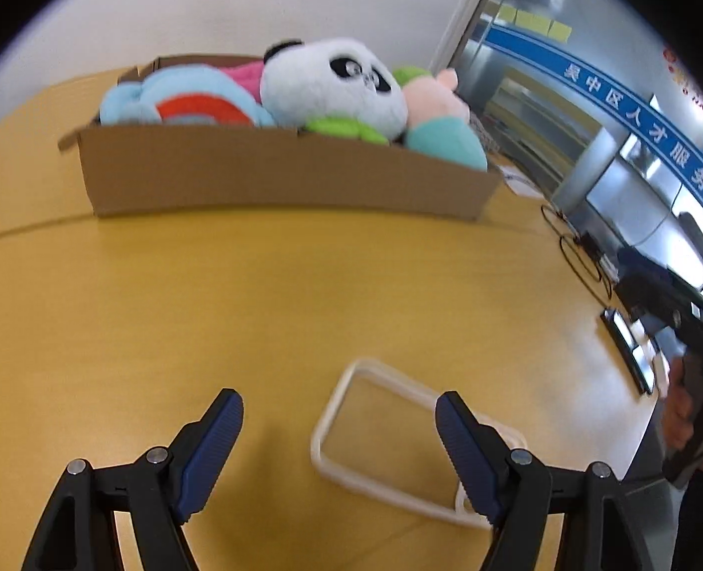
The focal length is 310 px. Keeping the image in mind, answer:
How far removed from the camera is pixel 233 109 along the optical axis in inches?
7.27

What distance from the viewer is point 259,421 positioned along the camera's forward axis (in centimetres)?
15.2

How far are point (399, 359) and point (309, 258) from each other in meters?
0.105

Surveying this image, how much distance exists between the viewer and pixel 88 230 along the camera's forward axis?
185 millimetres

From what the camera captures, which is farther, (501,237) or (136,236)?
(501,237)

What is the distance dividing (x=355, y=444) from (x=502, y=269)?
0.927ft

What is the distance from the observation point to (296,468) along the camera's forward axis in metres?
0.142

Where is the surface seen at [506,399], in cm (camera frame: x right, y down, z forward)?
(13.0, 9.2, 22.0)

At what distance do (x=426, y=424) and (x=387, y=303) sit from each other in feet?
0.323

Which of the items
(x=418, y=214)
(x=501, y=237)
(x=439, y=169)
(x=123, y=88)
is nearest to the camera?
(x=123, y=88)

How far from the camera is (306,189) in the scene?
10.13 inches

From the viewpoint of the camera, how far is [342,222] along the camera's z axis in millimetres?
288

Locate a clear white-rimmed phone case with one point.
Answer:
(377, 443)

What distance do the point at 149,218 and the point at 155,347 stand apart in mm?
123

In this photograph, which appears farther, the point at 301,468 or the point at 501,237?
the point at 501,237

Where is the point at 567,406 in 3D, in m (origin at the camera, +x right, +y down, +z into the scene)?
(0.225, 0.118, 0.240)

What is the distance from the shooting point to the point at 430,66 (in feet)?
2.936

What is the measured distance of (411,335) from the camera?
228mm

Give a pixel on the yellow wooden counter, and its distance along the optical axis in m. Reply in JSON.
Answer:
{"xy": [186, 313], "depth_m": 0.177}
